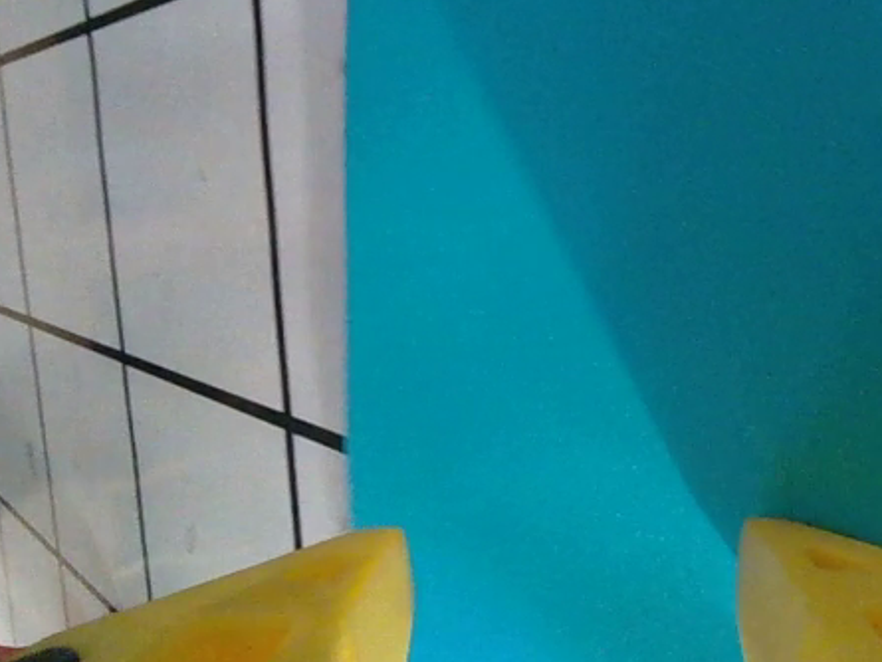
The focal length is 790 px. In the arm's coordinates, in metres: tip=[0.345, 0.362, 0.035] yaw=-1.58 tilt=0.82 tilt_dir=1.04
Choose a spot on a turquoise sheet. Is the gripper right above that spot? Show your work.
Turquoise sheet: pixel (661, 28)
Where the gripper would land: (648, 524)
Offset right in the image ≈ 0.005 m
Offset up in the image ≈ 0.064 m
Image right, in the arm's axes = (cos(yaw), sin(yaw)) = (cos(-1.58), sin(-1.58)) = (-0.009, -1.000)
Image up, in the arm's axes = (-sin(yaw), cos(yaw)) = (1.000, -0.009)
Move = offset right × image right + offset up × image up = 0.005 × (-0.009, -1.000) + 0.064 × (1.000, -0.009) = (0.064, -0.006) m
Target = tip + move = (0.345, 0.362) + (0.064, -0.006) = (0.409, 0.356) m
Length of the move = √(0.064² + (-0.006)²) = 0.064 m
Lined up (within 0.02 m)? 0.064 ≥ 0.02, so no
